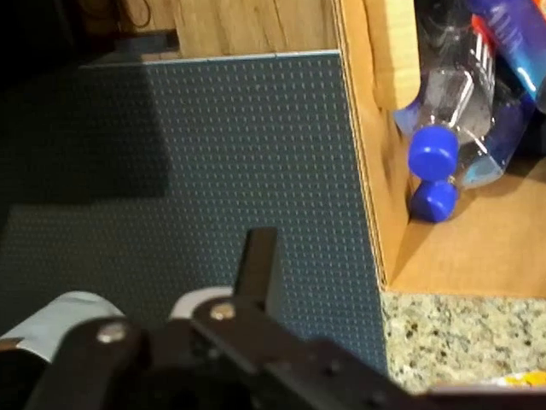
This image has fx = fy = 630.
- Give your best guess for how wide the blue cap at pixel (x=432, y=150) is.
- Best guess: 29 millimetres.
